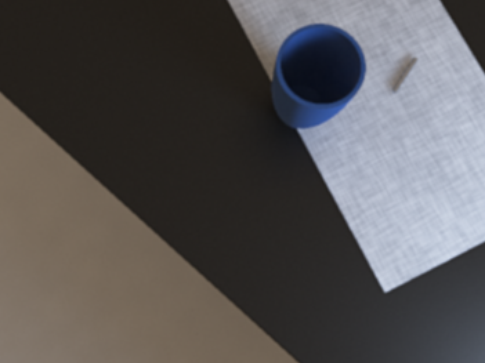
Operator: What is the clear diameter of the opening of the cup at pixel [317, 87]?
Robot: About 3 inches.
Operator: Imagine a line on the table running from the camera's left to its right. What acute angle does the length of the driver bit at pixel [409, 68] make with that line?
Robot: About 56°.
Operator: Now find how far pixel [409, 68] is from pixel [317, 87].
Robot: About 4 inches.
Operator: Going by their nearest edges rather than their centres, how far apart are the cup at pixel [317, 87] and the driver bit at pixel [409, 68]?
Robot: About 3 inches.
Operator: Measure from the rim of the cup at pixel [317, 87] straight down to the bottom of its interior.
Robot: About 4 inches.
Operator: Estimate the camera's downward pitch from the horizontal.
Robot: About 80°.
